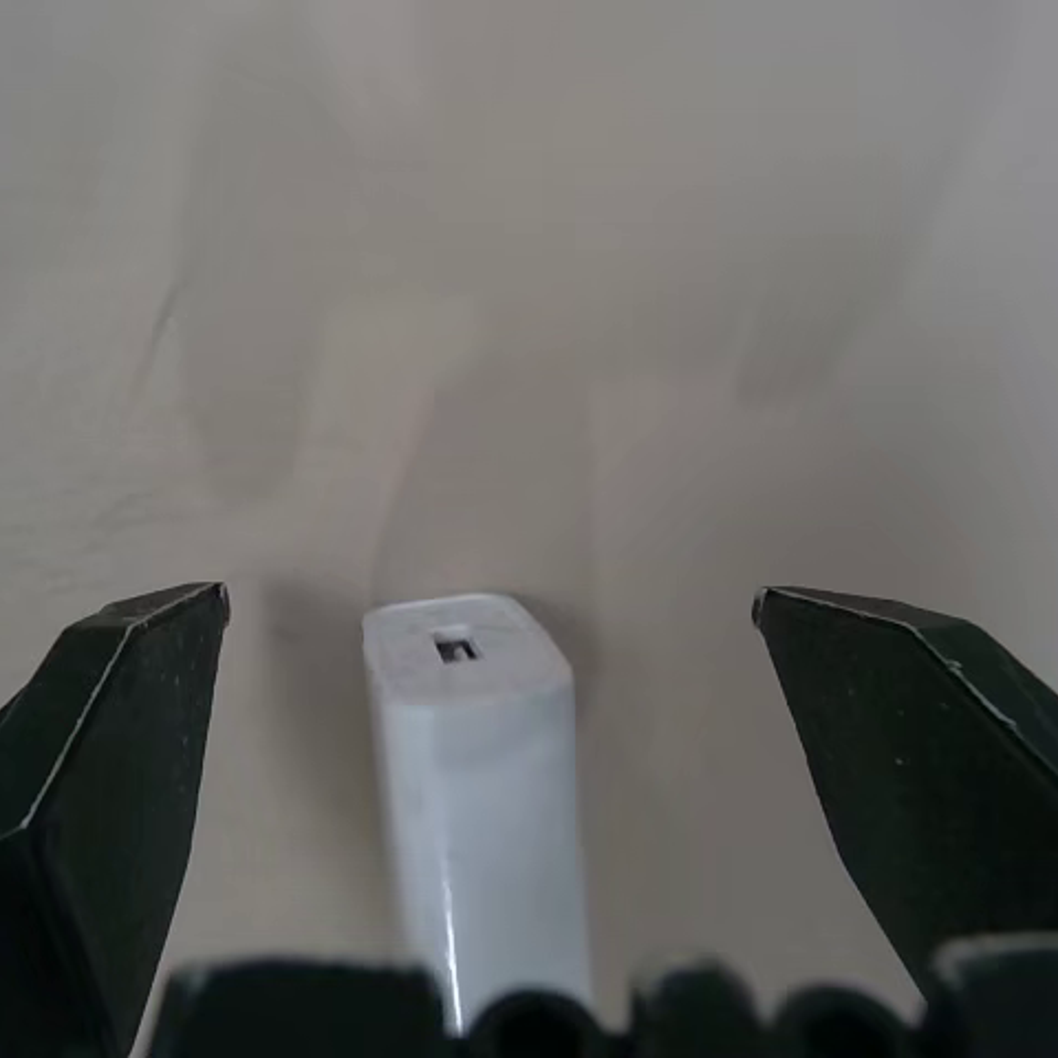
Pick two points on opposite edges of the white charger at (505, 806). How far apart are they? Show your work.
Actual size ≈ 2.1 cm
Opposite edges: (387, 822), (575, 798)
Size in the image = √((575 − 387)² + (822 − 798)²) = 190 px
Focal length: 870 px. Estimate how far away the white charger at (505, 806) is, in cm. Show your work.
Distance = focal length × actual size / size in the image = 870 × 2.1 / 190 = 9.6 cm
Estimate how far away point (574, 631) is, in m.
0.13
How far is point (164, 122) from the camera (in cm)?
10.3
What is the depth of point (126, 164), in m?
0.10
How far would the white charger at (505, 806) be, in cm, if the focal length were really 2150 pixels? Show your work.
Distance = focal length × actual size / size in the image = 2150 × 2.1 / 190 = 23.8 cm
